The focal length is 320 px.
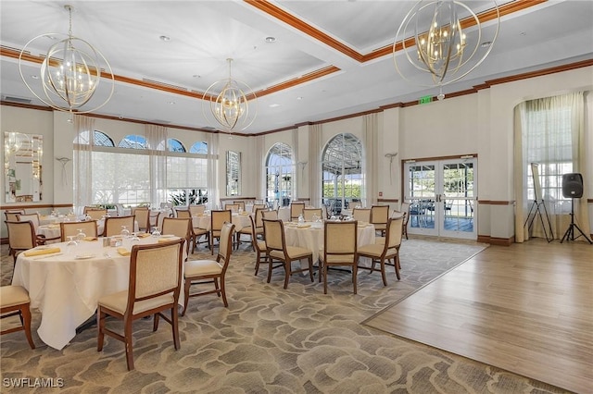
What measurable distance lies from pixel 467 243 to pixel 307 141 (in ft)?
20.6

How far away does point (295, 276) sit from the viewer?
524cm

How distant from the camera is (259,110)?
9.73m

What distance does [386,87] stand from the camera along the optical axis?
7641 millimetres

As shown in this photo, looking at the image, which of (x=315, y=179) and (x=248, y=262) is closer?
(x=248, y=262)

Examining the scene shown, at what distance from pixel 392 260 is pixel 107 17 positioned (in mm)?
6331

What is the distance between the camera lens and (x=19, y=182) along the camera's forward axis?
8570 mm

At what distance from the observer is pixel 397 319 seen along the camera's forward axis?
345 centimetres

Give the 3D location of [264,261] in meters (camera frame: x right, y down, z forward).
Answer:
(-0.59, 1.19, 5.93)

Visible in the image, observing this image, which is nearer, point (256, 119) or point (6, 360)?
point (6, 360)

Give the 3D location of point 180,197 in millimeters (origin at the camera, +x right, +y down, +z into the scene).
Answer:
(-4367, 17, 12047)

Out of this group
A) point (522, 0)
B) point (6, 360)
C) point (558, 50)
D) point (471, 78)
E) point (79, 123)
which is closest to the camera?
point (6, 360)

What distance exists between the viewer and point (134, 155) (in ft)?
35.7

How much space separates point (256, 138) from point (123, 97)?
6.16 m

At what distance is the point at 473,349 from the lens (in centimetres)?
281

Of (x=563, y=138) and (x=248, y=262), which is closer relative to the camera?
(x=248, y=262)

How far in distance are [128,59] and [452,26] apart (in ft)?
19.3

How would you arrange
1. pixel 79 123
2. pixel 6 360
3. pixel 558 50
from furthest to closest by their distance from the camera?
1. pixel 79 123
2. pixel 558 50
3. pixel 6 360

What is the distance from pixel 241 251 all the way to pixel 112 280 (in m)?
4.36

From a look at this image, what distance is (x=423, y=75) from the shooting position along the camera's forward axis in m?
6.90

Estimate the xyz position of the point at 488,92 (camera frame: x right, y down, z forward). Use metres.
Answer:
(4.71, -2.58, 7.86)

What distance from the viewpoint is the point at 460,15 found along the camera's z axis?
4949mm

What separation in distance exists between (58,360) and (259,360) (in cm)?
169
